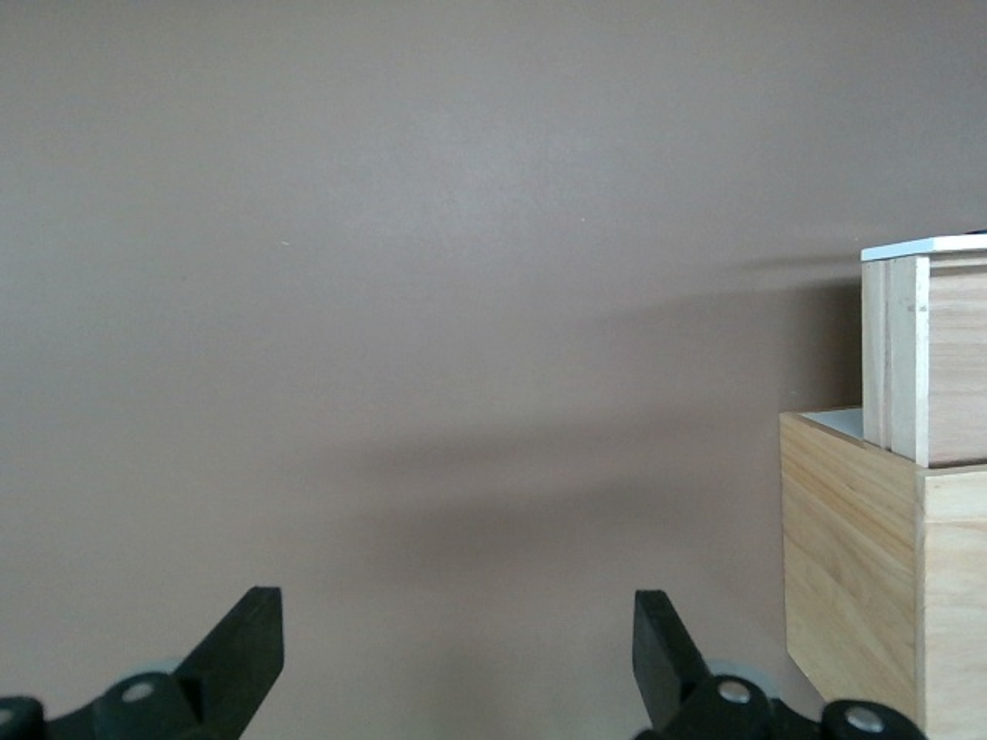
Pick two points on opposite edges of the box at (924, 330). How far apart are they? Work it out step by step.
Actual size ~ 14.6 cm
Endpoints: (924, 239), (924, 464)
Size in pixels = 464 - 239 = 225 px
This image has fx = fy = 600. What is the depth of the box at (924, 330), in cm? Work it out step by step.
Depth = focal length * actual size / size in pixels = 600 * 14.6 / 225 = 38.9 cm
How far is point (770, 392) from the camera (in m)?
0.577
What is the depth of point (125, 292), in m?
0.561
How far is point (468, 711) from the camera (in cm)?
63.3
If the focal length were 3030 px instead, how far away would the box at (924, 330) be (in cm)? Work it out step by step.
Depth = focal length * actual size / size in pixels = 3030 * 14.6 / 225 = 196.6 cm
